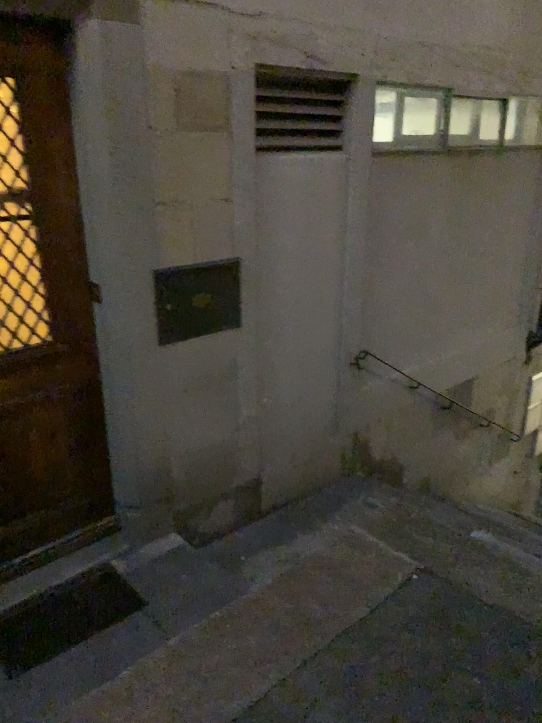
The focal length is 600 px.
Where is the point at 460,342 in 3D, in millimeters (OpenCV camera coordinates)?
(1457, -90, 4602)

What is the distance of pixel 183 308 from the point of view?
278 cm

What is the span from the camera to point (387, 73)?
328 centimetres

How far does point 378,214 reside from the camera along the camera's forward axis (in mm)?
3574

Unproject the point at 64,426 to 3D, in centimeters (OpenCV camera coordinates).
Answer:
(-92, 33, 270)

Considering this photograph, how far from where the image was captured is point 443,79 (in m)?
3.62

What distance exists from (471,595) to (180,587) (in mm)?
1314

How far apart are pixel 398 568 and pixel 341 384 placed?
5.65 ft

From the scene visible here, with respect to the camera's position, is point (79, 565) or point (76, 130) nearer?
point (76, 130)

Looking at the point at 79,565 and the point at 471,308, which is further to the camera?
the point at 471,308

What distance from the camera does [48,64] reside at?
2266 mm

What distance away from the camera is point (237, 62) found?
104 inches

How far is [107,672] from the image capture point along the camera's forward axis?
7.31 ft

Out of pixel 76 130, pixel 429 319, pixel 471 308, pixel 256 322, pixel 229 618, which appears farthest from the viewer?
pixel 471 308

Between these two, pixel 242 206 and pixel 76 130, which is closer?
pixel 76 130

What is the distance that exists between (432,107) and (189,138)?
197 cm

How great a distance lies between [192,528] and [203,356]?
933 mm

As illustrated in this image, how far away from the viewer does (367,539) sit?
2217 mm

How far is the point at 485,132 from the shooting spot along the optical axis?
405 cm

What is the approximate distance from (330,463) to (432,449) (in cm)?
118

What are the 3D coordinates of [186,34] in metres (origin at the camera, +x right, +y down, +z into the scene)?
(-0.34, -1.29, 2.43)

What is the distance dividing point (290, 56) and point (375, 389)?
2.09 metres

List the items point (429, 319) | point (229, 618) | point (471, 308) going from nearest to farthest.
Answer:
point (229, 618)
point (429, 319)
point (471, 308)
